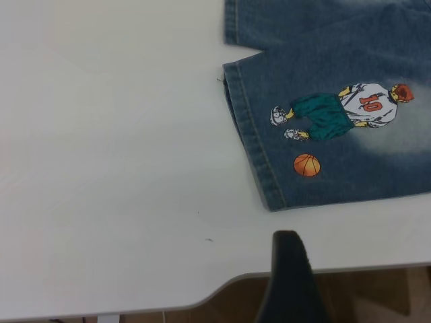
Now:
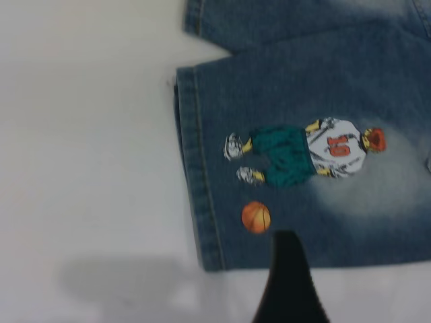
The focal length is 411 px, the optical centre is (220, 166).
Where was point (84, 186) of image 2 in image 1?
[164, 159]
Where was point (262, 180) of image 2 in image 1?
[307, 136]
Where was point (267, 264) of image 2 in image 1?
[323, 199]
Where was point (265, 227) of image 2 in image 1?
[316, 171]
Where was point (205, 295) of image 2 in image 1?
[273, 228]
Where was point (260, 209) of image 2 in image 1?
[310, 159]
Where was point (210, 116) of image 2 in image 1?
[254, 95]
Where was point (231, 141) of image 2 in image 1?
[275, 112]
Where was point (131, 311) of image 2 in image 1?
[213, 244]
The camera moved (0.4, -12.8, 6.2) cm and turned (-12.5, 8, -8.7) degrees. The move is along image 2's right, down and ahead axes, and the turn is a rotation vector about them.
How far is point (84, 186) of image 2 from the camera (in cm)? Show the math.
Same point in image 1: (164, 159)
Lens distortion: small
With the camera's turn undone = (164, 159) rotated by (12.5, -8, 8.7) degrees = (110, 53)
Parallax in y = 53 − 186 = -133 px
Pixels from centre = 53 − 166 = -113 px
Depth = (focal length × move down − pixels from centre × move ahead) / parallax = (411 × (-12.8) − (-113) × 6.2) / (-133) = (-5260.8 − (-700.6)) / (-133) = -4560.2 / (-133) = 34.3 cm
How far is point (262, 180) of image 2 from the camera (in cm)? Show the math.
Same point in image 1: (307, 136)
Lens distortion: small
With the camera's turn undone = (307, 136) rotated by (12.5, -8, 8.7) degrees = (261, 54)
Parallax in y = 54 − 180 = -126 px
Pixels from centre = 54 − 166 = -112 px
Depth = (focal length × move down − pixels from centre × move ahead) / parallax = (411 × (-12.8) − (-112) × 6.2) / (-126) = (-5260.8 − (-694.4)) / (-126) = -4566.4 / (-126) = 36.2 cm
